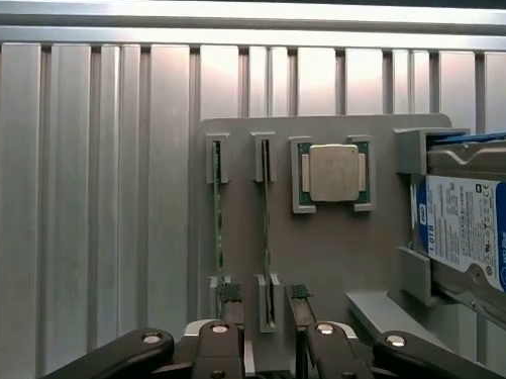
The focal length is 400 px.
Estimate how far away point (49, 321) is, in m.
0.310
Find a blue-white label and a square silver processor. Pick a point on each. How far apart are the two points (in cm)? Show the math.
Blue-white label: pixel (464, 214), depth ≈ 24.2 cm
Square silver processor: pixel (333, 166), depth ≈ 30.3 cm
Gap in the image plane ≈ 7.2 cm
Depth gap = 30.3 - 24.2 = 6.1 cm
Distance = √(gap in the image plane² + depth gap²) = √(7.2² + 6.1²) = 9.4 cm
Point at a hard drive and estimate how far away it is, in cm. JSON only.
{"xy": [489, 199], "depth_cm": 21.9}
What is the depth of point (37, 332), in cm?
31.0
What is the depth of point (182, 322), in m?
0.313
